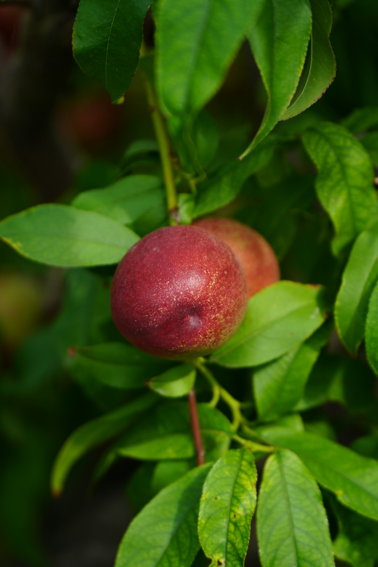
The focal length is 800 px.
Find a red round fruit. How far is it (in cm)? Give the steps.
Pixel: (178, 293)
Endpoints: (113, 317), (242, 270)
Size in the image = sqrt((242 - 113)^2 + (317 - 270)^2) = 137 px
True size ≈ 5.6 cm
Depth = focal length * true size / size in the image = 800 * 5.6 / 137 = 32.7 cm
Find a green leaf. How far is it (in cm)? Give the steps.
Pixel: (174, 432)
Endpoints: (117, 445), (229, 422)
Size in the image = sqrt((229 - 117)^2 + (445 - 422)^2) = 114 px
True size ≈ 5.3 cm
Depth = focal length * true size / size in the image = 800 * 5.3 / 114 = 37.2 cm
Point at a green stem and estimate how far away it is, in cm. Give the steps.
Pixel: (162, 150)
Endpoints: (142, 44), (178, 223)
Size in the image = sqrt((178 - 142)^2 + (223 - 44)^2) = 183 px
True size ≈ 8.9 cm
Depth = focal length * true size / size in the image = 800 * 8.9 / 183 = 38.9 cm
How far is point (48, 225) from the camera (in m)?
0.36
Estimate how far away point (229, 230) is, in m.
0.38
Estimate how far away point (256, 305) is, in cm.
36.3
